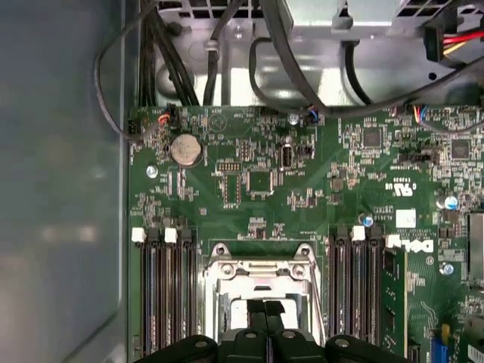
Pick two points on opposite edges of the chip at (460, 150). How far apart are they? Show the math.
Real size: about 1.2 cm
Endpoints: (460, 140), (460, 159)
Size in the image = 159 - 140 = 19 px
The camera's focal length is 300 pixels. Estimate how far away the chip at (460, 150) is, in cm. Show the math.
Distance = focal length * real size / size in the image = 300 * 1.2 / 19 = 18.9 cm
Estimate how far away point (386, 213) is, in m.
0.196
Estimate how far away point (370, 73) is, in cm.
21.1
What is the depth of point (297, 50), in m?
0.213
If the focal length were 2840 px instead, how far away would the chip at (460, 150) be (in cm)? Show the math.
Distance = focal length * real size / size in the image = 2840 * 1.2 / 19 = 179.4 cm
